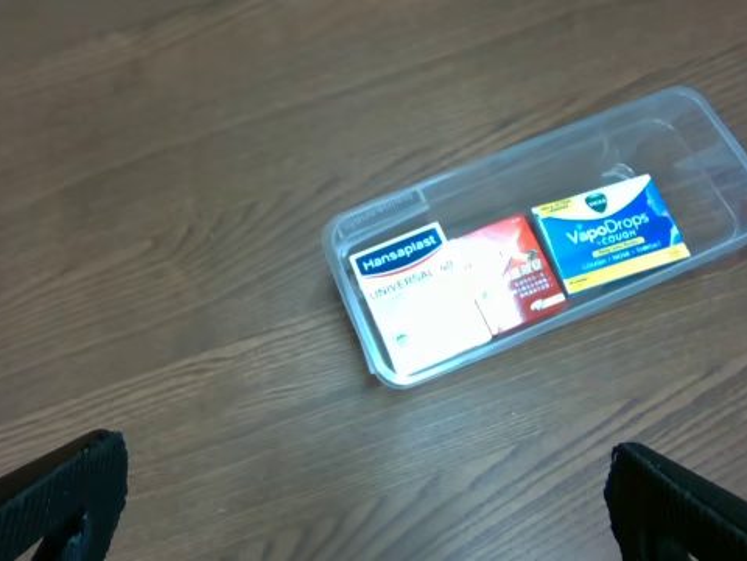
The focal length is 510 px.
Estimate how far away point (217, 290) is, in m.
0.455
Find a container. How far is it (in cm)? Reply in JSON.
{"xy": [732, 175], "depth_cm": 38.3}
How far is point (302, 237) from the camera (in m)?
0.469
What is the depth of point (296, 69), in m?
0.526
